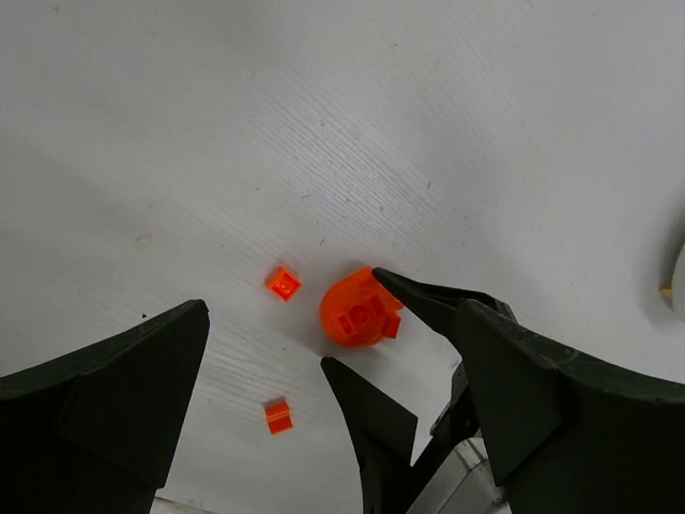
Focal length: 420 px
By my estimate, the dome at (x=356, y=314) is 27.7 cm from the camera.
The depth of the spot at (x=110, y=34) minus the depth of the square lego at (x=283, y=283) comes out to -6.1 cm.
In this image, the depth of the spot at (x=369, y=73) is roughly 25.7 cm.
